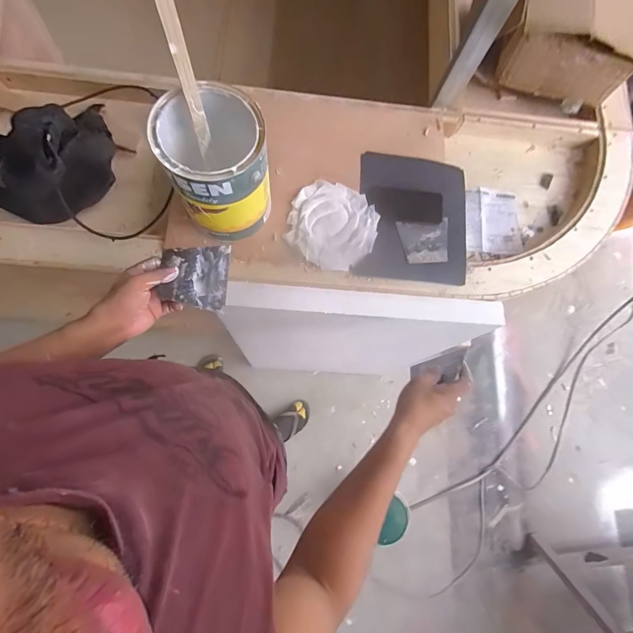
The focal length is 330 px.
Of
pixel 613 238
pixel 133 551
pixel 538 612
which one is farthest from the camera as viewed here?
pixel 613 238

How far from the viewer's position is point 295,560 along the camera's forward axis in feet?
1.395

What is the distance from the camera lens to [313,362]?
1511mm

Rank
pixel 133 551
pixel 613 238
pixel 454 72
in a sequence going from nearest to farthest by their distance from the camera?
1. pixel 133 551
2. pixel 454 72
3. pixel 613 238

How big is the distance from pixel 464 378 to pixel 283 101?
665mm

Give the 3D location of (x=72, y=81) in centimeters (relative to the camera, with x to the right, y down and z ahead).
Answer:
(-53.0, -50.8, 71.6)

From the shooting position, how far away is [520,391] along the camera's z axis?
1588mm

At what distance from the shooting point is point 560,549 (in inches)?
56.01

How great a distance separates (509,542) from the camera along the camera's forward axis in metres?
1.454

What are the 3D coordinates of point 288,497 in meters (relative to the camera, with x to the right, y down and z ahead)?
(-0.118, 0.762, 1.390)

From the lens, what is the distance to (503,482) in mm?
1483

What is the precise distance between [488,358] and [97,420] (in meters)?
1.574

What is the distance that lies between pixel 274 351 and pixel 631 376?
1.682 meters

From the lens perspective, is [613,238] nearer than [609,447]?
No

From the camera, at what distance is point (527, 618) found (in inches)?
55.62

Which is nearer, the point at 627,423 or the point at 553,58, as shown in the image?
the point at 553,58

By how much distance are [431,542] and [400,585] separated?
8.70 inches

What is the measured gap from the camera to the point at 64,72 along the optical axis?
2.312 ft

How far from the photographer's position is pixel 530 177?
81.0 centimetres

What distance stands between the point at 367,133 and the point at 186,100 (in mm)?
420

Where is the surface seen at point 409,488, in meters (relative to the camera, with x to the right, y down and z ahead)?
(0.428, 0.789, 1.515)

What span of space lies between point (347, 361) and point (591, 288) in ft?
4.177

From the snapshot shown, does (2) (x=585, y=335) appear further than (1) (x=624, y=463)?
Yes
